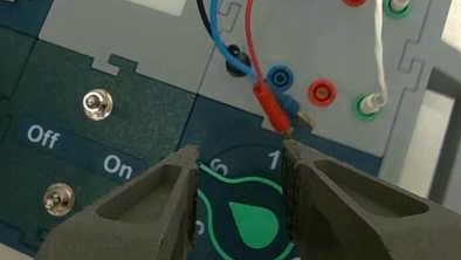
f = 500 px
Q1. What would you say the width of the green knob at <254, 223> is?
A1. 2.0 cm.

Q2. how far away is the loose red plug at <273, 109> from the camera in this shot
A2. 23.6 cm.

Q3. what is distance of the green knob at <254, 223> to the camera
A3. 22.7 cm.

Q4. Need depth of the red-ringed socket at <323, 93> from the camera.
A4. 25.4 cm.

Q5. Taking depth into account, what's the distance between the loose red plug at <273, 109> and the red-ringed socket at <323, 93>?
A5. 3.4 cm.

